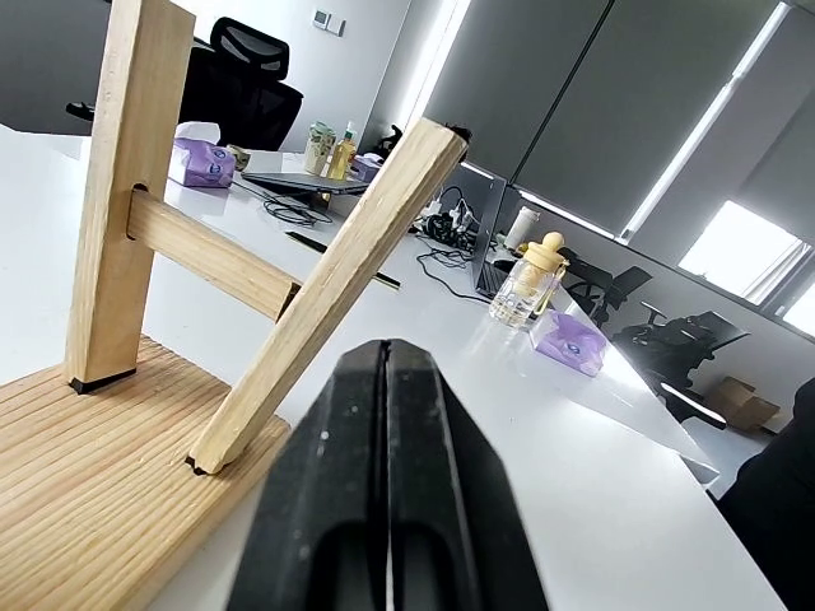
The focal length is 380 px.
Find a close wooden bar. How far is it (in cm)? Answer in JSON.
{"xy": [428, 153], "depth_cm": 16.4}
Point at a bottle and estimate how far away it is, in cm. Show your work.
Position in the image: (525, 293)
Edges: (513, 267), (553, 292)
Span in pixels = sqrt((553 - 513)^2 + (292 - 267)^2) = 47 px
Physical span: about 8.9 cm
Depth = focal length * physical span / span in pixels = 380 * 8.9 / 47 = 72.0 cm
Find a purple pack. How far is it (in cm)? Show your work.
Position in the image: (558, 336)
Edges: (560, 360), (579, 321)
Span in pixels = sqrt((579 - 560)^2 + (360 - 321)^2) = 43 px
Physical span: about 8.0 cm
Depth = focal length * physical span / span in pixels = 380 * 8.0 / 43 = 70.7 cm
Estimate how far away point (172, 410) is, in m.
0.230
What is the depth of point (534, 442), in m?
0.426
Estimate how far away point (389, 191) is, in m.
0.169
